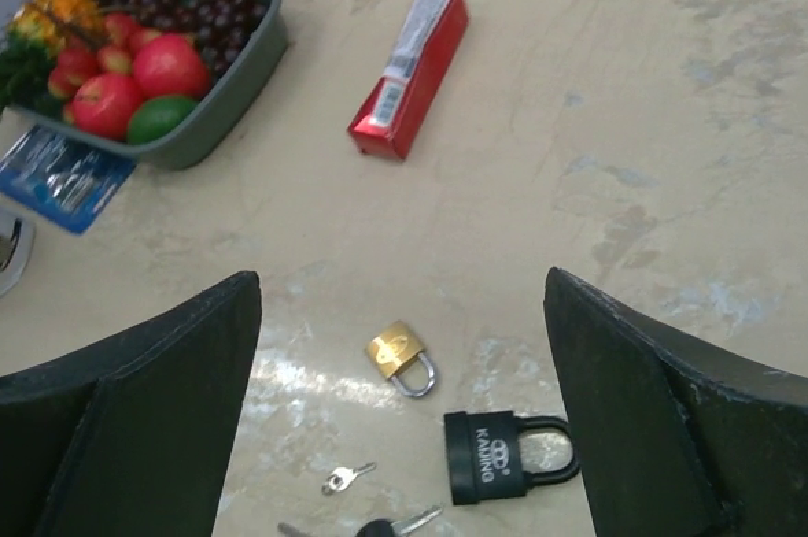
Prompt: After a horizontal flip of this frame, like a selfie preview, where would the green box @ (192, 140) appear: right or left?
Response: Right

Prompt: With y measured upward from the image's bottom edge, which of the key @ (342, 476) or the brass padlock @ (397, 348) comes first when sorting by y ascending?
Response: The key

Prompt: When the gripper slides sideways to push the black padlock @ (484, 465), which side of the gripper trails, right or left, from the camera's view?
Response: Left

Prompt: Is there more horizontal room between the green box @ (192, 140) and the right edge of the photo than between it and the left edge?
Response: Yes

